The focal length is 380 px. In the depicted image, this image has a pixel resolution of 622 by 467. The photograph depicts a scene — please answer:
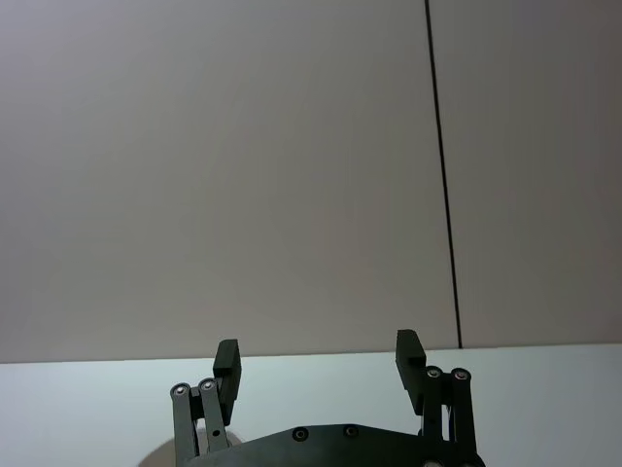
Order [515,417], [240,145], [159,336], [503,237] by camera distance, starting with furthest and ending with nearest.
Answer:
[159,336] → [240,145] → [503,237] → [515,417]

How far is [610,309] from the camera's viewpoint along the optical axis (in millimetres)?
450

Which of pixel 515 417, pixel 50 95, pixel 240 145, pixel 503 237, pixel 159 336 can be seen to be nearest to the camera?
pixel 515 417

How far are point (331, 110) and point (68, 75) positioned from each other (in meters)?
0.366

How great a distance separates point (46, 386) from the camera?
2.071 feet

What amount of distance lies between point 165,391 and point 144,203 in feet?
0.904

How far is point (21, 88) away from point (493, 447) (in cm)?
73.7

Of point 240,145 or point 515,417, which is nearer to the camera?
point 515,417

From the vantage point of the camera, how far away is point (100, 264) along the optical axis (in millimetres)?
613

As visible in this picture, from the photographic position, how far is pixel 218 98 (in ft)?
1.572

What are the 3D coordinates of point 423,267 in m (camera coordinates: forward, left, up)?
(0.489, -0.147, -0.042)

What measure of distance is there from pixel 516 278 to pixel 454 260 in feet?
0.250

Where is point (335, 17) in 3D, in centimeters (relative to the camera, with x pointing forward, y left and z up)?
(41.8, -3.0, 23.8)

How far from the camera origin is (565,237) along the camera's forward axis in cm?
43.5

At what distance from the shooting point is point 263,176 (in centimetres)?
49.9

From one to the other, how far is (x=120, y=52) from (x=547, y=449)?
2.142 ft

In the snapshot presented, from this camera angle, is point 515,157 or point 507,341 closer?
point 515,157

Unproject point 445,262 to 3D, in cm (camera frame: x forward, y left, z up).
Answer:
(48.0, -17.3, -3.6)

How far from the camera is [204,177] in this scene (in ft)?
1.704

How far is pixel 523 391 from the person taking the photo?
0.424 meters

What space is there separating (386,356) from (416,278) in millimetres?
121

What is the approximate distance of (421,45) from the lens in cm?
40.8

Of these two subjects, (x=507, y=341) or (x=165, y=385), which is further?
(x=165, y=385)
